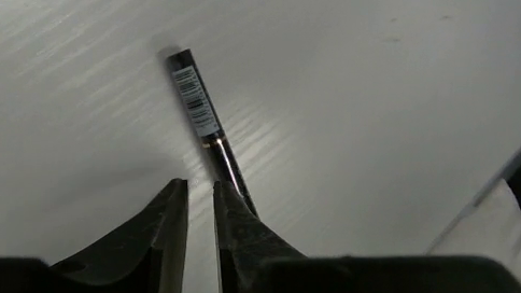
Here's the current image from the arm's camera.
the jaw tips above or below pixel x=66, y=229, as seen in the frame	above
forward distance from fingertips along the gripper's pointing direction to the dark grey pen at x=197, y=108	3 centimetres
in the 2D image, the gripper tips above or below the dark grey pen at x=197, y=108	below
